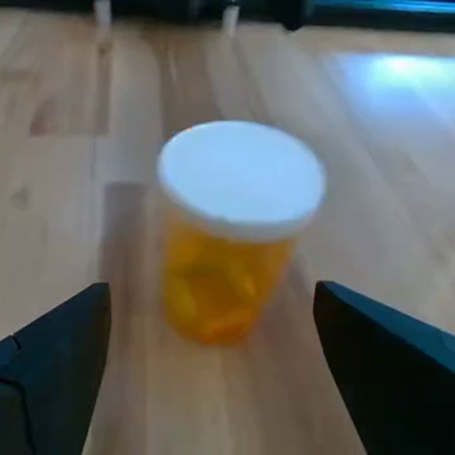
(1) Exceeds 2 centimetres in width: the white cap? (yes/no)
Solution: yes
